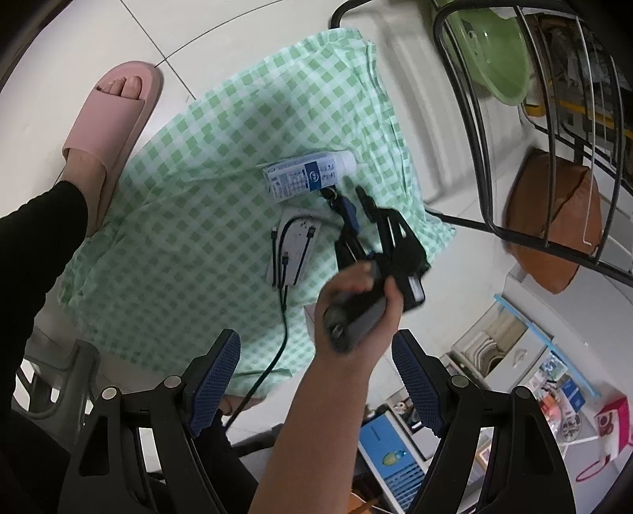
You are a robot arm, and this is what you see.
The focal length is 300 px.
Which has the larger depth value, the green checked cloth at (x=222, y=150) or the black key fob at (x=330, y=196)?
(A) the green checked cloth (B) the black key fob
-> B
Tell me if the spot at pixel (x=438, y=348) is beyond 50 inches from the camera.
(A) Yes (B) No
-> B
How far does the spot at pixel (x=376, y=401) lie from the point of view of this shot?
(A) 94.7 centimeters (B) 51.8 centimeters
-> A
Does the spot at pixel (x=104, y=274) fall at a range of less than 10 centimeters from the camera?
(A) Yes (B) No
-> B
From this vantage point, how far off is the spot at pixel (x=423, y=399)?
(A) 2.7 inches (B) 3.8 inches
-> A
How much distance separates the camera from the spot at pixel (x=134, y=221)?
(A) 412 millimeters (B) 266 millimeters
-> B
